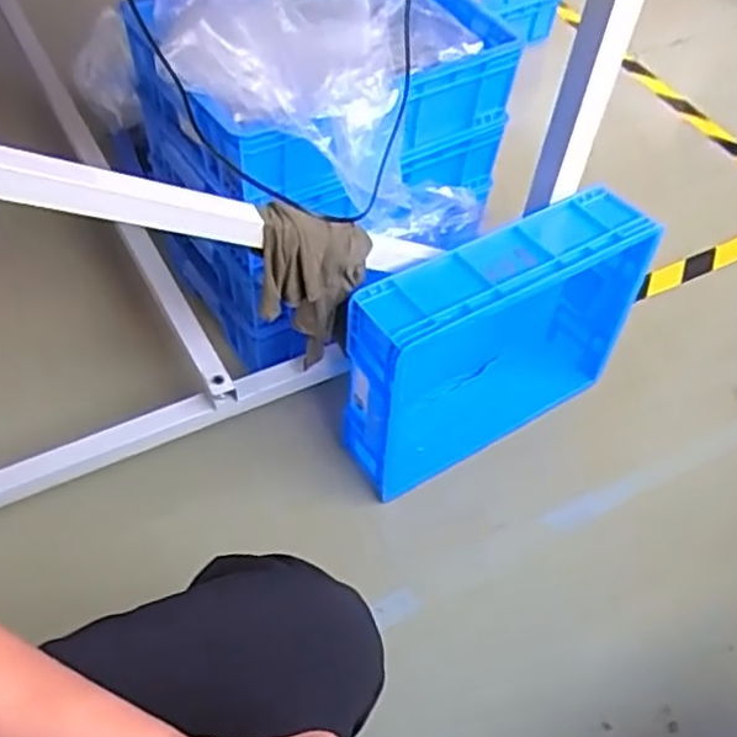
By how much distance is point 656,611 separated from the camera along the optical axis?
0.986 metres

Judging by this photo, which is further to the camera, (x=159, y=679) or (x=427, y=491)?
(x=427, y=491)

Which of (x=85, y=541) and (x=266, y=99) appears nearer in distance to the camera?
(x=266, y=99)

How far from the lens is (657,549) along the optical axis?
3.412 feet

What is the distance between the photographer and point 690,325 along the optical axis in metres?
1.308

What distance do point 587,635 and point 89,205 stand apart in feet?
2.501

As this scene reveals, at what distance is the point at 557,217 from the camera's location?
1.001 meters

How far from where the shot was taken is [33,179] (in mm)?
636

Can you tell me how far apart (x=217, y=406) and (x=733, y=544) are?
711mm

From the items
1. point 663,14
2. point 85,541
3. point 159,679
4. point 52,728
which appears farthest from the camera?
point 663,14

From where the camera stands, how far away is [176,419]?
96.1 cm

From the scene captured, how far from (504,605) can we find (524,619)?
0.030 meters

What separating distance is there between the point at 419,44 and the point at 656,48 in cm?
100.9

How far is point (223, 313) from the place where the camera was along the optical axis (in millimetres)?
1186

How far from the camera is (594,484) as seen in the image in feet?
3.624

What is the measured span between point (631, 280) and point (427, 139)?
1.073ft

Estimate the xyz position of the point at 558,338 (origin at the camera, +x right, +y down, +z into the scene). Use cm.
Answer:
(29.3, -4.1, 122.8)

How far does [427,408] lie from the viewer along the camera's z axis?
1130 mm

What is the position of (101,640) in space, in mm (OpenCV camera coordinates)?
(-179, 183, 505)

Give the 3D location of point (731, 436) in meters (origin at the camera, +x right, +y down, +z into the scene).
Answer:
(0.533, 0.105, 1.158)

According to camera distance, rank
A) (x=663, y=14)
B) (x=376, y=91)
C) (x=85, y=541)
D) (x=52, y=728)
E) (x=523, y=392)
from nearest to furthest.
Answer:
(x=52, y=728) → (x=376, y=91) → (x=85, y=541) → (x=523, y=392) → (x=663, y=14)

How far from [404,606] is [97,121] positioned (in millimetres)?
993

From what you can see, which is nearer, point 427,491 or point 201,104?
point 201,104
